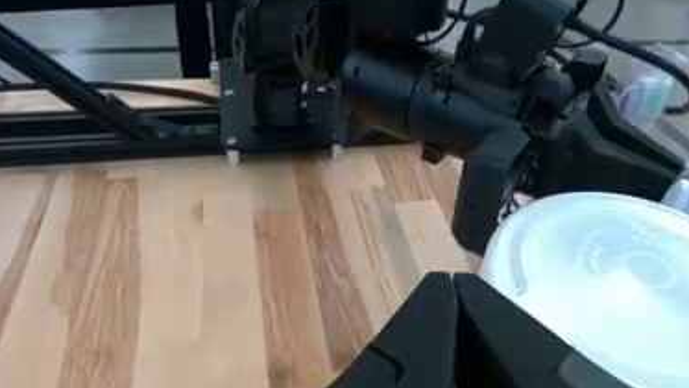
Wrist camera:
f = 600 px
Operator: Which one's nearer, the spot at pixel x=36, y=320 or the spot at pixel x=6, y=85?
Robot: spot at pixel x=36, y=320
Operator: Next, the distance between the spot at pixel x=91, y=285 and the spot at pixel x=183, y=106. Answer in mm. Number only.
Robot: 280
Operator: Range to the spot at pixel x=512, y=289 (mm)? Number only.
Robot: 186
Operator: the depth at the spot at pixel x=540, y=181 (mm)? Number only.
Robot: 300
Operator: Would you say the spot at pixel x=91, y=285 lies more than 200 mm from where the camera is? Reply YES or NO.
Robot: YES
